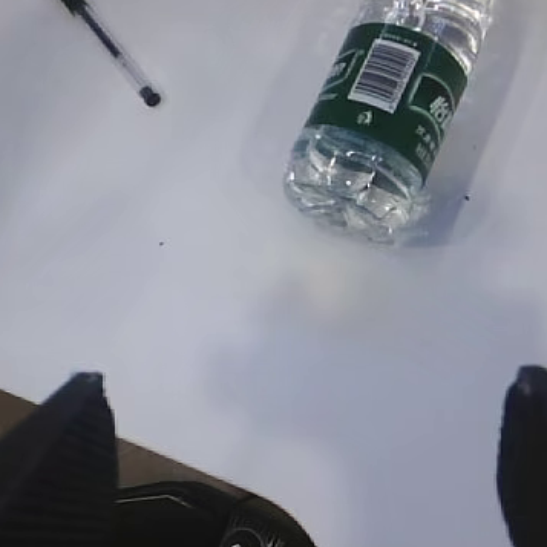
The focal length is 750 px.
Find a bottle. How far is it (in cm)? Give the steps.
Location: (365, 147)
Opposite edges: (346, 38), (468, 79)
Apparent size = √((468 − 346)² + (79 − 38)²) = 129 px
Real size ≈ 5.8 cm
Depth = focal length × real size / apparent size = 750 × 5.8 / 129 = 33.7 cm
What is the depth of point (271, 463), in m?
0.332
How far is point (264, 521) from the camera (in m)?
0.872
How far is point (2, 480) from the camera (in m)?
0.084
